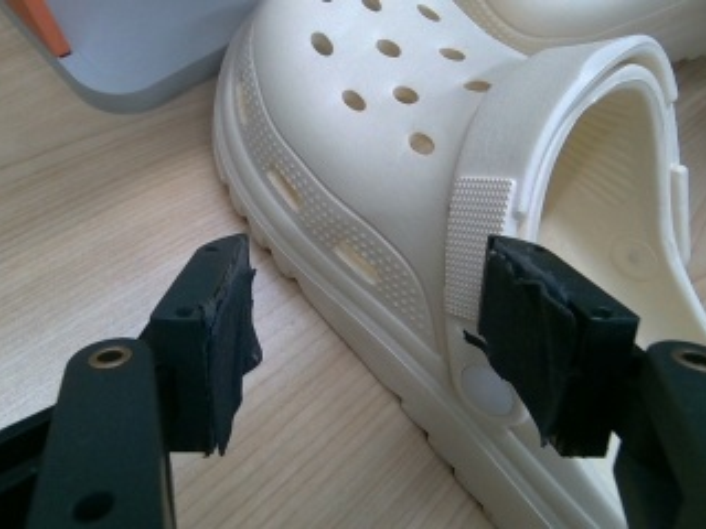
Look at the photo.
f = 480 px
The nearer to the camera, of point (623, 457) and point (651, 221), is point (623, 457).
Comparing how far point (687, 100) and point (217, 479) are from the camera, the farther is point (687, 100).
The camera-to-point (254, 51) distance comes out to sixteen centimetres.
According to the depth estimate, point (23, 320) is sixteen centimetres from the camera.
